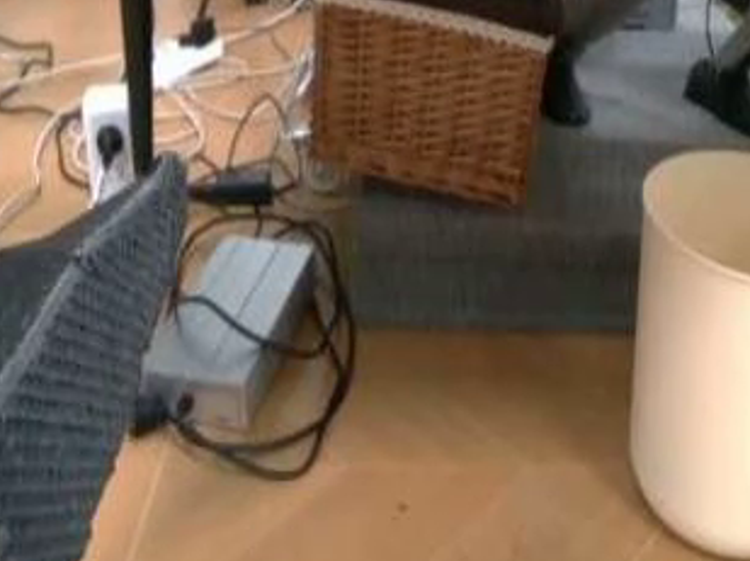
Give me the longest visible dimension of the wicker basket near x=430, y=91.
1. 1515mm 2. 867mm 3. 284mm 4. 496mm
3
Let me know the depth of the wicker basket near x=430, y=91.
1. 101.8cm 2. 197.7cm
1
